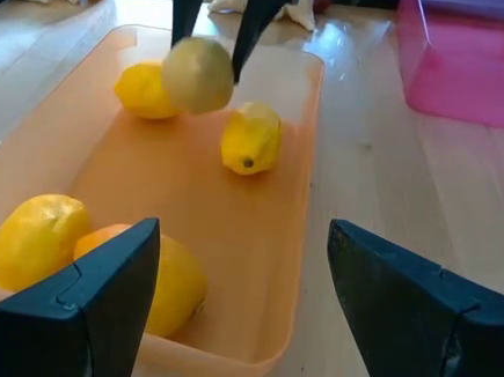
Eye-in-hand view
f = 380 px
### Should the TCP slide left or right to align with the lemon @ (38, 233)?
Left

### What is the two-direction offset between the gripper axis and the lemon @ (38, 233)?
Left 10.2 centimetres and down 4.4 centimetres

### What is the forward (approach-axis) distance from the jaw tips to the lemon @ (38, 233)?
Roughly 8.0 centimetres

